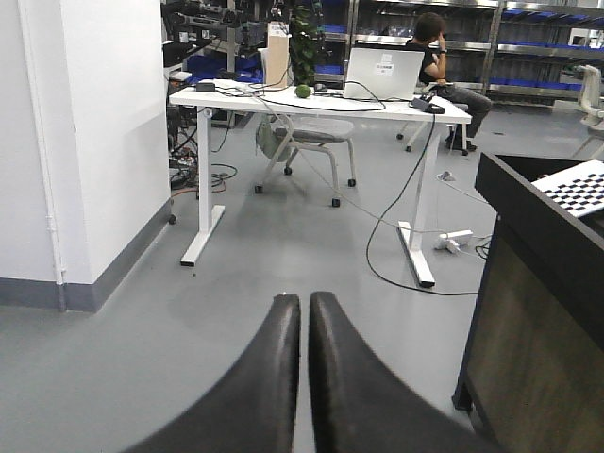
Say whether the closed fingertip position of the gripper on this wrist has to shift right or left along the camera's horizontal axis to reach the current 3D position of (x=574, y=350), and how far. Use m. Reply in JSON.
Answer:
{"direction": "right", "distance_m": 0.484}

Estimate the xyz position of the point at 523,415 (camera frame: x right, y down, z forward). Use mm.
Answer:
(474, 440, 1008)

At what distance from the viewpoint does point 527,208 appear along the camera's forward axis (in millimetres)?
907

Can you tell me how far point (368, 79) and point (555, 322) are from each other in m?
1.394

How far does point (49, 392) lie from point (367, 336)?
1016mm

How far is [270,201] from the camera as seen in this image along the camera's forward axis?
2.902m

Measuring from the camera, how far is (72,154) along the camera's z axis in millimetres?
1507

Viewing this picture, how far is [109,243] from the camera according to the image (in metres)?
1.797

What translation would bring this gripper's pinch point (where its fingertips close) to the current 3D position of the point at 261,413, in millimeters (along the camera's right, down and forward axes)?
(-6, -1, -54)

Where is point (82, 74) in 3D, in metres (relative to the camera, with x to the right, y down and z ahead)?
(-0.703, -0.439, 1.508)

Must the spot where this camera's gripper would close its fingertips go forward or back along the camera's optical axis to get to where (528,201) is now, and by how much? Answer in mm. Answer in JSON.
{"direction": "forward", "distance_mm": 784}

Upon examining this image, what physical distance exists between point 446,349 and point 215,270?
1.005 m

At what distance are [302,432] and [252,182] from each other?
213.2 cm

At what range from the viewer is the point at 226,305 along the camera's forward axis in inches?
71.02

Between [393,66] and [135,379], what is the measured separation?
1.568 meters

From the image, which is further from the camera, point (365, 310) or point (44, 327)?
point (365, 310)

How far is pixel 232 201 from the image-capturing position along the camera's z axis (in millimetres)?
2868

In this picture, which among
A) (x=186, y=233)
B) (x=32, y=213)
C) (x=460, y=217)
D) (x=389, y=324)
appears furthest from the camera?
(x=460, y=217)

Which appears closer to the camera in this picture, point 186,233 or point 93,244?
point 93,244

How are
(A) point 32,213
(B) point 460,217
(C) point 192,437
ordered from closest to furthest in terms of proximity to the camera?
(C) point 192,437 < (A) point 32,213 < (B) point 460,217

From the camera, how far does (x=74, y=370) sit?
56.39 inches

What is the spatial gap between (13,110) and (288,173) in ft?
7.154

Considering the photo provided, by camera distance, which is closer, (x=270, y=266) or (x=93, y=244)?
(x=93, y=244)

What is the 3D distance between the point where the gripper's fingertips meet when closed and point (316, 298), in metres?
0.014

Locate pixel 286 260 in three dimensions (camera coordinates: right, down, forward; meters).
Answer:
(-0.073, 0.230, 2.181)

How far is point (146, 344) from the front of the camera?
61.58 inches

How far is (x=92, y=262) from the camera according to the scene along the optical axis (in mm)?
1666
